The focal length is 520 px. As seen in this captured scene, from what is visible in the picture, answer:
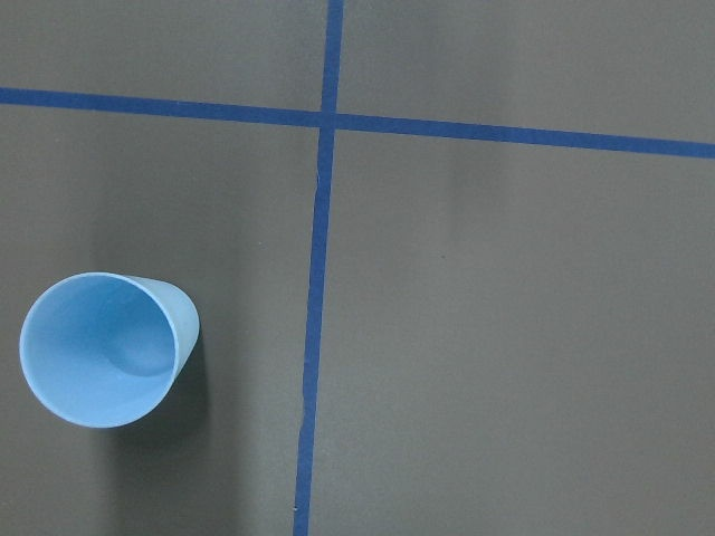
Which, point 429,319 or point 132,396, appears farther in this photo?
point 429,319

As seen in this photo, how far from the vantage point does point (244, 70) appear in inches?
13.19

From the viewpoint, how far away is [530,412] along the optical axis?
35.9cm

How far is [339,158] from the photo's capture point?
34.2cm

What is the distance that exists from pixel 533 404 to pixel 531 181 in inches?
6.10

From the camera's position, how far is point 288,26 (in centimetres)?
33.6

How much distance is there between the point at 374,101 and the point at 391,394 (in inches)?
7.80

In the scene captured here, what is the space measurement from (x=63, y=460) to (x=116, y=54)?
268 millimetres

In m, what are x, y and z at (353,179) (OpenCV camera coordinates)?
(-0.003, -0.058, 0.343)

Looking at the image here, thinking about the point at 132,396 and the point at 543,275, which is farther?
the point at 543,275

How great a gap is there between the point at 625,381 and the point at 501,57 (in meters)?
0.241

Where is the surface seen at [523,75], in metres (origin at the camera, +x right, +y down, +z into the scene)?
(0.112, -0.129, 0.348)

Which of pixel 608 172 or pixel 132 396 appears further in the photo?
pixel 608 172

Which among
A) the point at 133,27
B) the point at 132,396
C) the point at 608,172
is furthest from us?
the point at 608,172

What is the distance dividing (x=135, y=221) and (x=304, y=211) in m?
0.110

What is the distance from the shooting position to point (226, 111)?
0.336 meters

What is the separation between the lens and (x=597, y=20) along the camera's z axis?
349 millimetres

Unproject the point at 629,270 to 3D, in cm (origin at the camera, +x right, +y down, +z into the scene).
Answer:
(19.0, 0.3, 35.9)

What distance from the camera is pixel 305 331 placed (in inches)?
13.63

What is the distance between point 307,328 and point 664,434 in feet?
0.870

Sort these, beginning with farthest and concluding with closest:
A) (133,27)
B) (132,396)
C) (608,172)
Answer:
1. (608,172)
2. (133,27)
3. (132,396)

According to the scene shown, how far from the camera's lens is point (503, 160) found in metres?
0.350

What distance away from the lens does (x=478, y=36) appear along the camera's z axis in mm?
344
